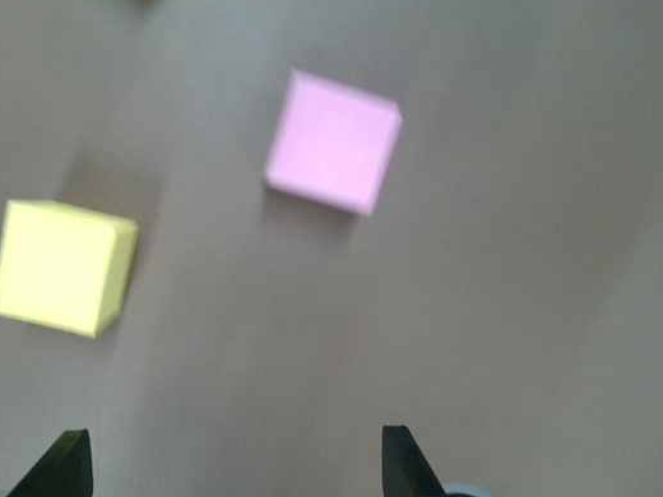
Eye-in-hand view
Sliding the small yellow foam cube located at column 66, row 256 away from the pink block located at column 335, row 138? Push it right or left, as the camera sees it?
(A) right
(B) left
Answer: B
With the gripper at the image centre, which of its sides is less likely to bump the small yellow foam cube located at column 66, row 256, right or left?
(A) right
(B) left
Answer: A
